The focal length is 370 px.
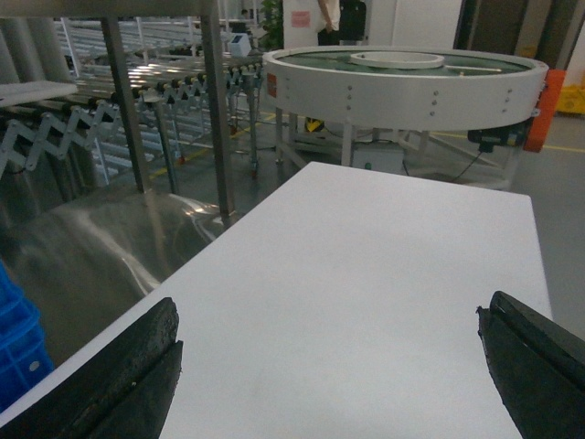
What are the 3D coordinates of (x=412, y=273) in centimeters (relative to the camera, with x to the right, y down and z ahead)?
(16.5, 6.7, 54.0)

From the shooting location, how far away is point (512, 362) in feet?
0.301

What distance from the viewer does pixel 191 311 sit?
1.548 feet

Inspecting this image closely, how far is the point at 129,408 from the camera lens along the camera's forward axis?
0.076 metres

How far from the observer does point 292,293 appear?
0.503 m

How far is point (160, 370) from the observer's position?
0.089m

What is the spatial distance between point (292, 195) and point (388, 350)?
1.403ft

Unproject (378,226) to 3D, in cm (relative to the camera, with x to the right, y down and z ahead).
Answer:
(14.0, -0.3, 65.8)

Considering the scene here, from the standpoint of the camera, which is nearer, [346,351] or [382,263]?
[346,351]

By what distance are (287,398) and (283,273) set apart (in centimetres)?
20.2

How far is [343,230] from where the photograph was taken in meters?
0.647

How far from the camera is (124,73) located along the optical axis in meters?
1.202

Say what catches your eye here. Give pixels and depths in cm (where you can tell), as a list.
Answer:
- mirror-like steel shelf [111, 248]
- blue crate [18, 339]: 37.9 cm

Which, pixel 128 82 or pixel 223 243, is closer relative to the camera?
pixel 223 243

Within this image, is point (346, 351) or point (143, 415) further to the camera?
point (346, 351)

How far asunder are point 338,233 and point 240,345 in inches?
11.09

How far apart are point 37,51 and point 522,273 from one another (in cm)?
220.7

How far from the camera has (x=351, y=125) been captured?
178.7cm
